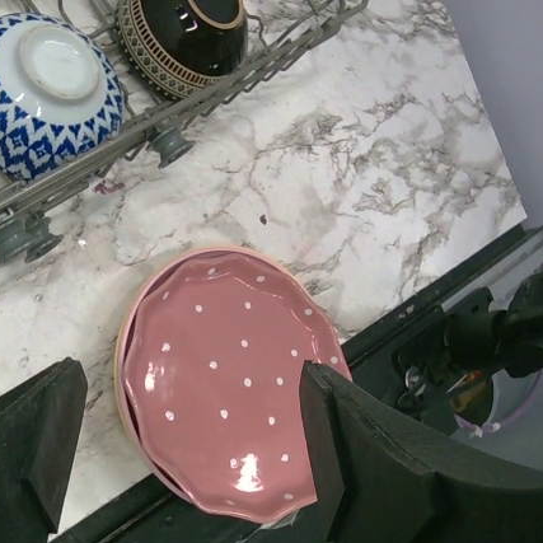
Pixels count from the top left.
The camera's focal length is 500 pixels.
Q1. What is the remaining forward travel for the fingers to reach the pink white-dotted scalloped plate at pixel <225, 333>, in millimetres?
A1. 153

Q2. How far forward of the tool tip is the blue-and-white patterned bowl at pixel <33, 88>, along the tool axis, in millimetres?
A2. 212

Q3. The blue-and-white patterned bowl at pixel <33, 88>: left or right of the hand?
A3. left

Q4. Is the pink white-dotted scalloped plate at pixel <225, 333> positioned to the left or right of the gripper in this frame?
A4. right

